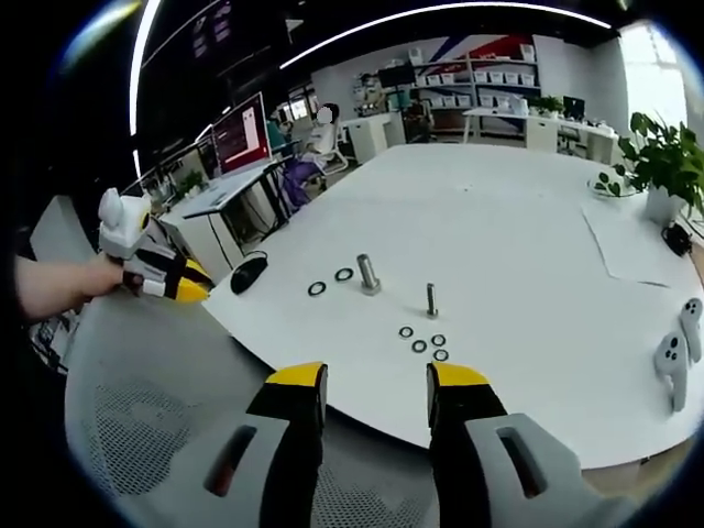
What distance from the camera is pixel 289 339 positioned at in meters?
0.338

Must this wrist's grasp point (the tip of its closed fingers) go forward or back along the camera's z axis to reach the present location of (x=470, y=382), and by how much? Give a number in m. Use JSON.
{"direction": "back", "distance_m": 0.042}

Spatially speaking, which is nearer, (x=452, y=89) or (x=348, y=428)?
(x=348, y=428)

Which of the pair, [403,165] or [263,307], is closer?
[263,307]

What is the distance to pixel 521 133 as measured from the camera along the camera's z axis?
3.545 m

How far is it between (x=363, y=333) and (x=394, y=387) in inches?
3.71

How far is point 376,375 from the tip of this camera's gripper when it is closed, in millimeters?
160

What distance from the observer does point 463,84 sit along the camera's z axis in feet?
12.240

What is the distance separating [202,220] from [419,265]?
2.054 m

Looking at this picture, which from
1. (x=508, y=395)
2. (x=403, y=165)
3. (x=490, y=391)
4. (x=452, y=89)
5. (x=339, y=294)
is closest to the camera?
(x=490, y=391)

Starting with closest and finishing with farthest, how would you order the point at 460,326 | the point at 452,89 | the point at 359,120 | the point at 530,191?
the point at 460,326
the point at 530,191
the point at 359,120
the point at 452,89

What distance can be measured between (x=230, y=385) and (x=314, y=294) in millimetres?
224

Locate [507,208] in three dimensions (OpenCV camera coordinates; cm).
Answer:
(33.2, -13.0, 47.0)

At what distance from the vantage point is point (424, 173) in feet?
2.429

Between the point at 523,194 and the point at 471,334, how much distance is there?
1.524ft

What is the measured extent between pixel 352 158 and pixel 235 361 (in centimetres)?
400.2

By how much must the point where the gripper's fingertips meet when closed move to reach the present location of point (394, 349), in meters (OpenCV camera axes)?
(0.024, 0.057, 0.160)

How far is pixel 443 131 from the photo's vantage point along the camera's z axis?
15.168 feet

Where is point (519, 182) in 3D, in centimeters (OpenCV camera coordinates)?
(46.2, -24.6, 56.6)

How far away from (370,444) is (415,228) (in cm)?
41.3

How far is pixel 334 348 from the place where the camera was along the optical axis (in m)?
0.310

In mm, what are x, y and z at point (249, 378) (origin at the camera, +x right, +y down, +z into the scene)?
(-186, 182, 298)

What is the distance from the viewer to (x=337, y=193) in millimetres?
772

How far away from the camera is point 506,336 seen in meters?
0.253

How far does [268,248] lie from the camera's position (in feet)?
1.938

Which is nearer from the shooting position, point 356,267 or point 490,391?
point 490,391

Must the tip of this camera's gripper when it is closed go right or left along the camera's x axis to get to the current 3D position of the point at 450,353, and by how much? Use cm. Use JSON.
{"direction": "right", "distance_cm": 9.2}
